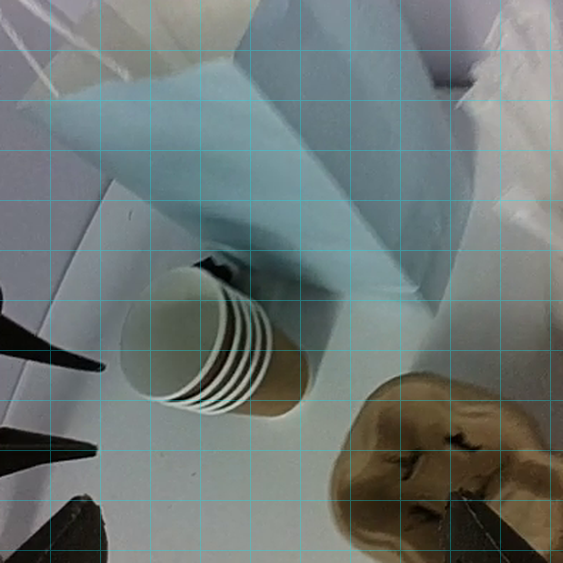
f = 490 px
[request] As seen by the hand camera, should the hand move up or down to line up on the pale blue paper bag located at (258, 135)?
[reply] Camera frame says up.
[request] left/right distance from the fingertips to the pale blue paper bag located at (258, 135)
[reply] 0.5 cm left to line up with the pale blue paper bag located at (258, 135).
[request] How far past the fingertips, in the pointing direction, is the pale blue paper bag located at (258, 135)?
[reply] About 14.9 cm, forward only.
